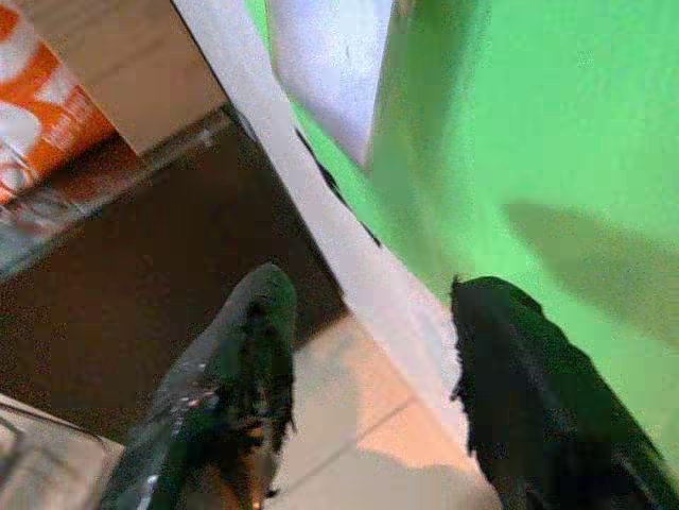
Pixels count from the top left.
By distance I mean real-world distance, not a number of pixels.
I want to know how far the point at [619, 79] is from the point at [623, 169]. around 19 millimeters
Who is nearer to the camera, the point at [317, 172] or the point at [619, 79]? the point at [619, 79]
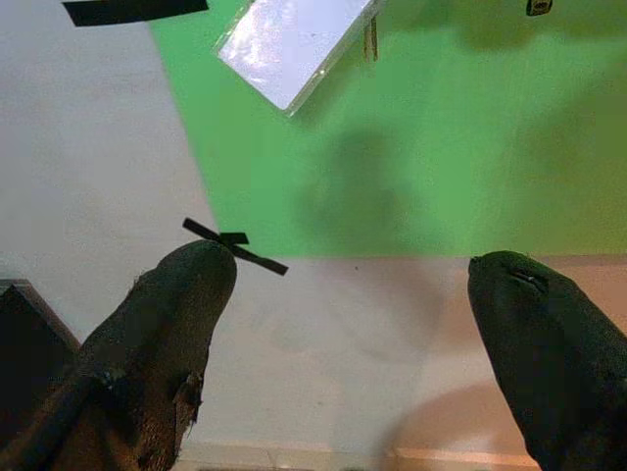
I want to know how far the point at [450, 180] is from the point at [327, 182]. around 109 millimeters
Who is nearer to the camera, the point at [179, 173] or the point at [145, 34]? the point at [145, 34]
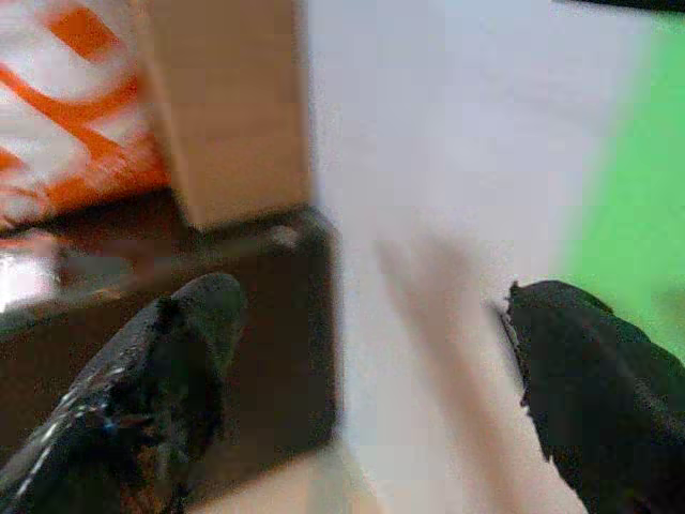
I want to know how far the point at [156, 147] is from the point at [669, 299]. around 605 millimeters
Who is nearer to the camera, the point at [156, 147] or the point at [638, 427]? the point at [638, 427]
